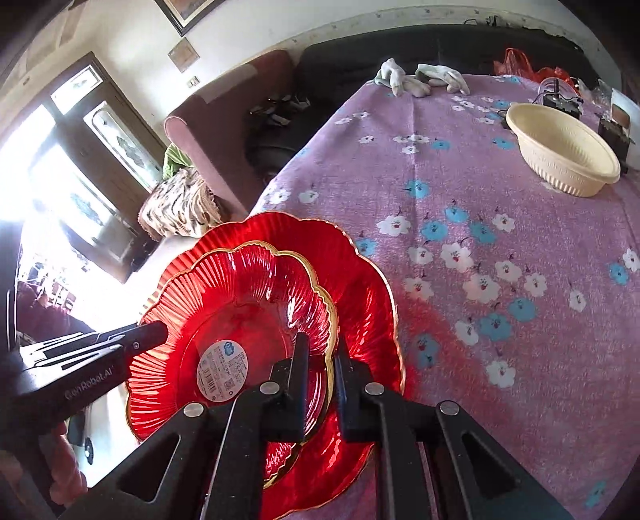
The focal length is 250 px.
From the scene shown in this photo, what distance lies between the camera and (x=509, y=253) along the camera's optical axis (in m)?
0.138

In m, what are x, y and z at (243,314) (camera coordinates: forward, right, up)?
(0.167, -0.052, -0.027)

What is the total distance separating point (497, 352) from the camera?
0.112 metres

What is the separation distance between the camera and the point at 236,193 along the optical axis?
121.1cm

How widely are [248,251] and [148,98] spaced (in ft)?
10.381

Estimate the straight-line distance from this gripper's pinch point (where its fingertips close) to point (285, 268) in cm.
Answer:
4.9

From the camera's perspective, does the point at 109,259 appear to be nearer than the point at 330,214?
No

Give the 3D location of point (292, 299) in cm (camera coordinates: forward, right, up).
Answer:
(14.5, -1.4, -1.4)

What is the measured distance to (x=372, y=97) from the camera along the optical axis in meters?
0.355

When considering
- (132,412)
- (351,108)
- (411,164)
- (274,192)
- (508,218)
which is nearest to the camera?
(132,412)

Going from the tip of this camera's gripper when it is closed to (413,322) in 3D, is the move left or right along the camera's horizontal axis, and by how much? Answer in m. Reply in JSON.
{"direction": "right", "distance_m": 0.060}

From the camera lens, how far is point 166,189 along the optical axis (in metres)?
1.863

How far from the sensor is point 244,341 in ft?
0.508

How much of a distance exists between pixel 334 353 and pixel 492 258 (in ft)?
0.437

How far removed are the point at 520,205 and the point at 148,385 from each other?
33.3 cm

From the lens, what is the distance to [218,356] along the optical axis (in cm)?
15.6

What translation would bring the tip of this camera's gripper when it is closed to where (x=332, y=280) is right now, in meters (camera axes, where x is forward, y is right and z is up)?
(0.014, 0.009, 0.034)

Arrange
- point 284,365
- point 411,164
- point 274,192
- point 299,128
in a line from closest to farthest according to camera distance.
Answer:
point 284,365
point 411,164
point 274,192
point 299,128

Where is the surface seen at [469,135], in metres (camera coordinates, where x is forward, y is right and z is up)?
(0.218, 0.185, 0.170)

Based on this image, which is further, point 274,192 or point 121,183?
point 121,183

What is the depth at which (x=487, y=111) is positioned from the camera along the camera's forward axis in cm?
23.3

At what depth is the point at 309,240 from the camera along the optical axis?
15.8cm

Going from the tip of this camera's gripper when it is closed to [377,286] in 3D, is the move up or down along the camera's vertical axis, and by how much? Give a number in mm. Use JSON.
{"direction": "up", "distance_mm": 31}

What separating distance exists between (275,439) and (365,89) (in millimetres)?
564

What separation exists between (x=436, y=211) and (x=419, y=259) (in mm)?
51

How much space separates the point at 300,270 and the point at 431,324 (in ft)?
0.284
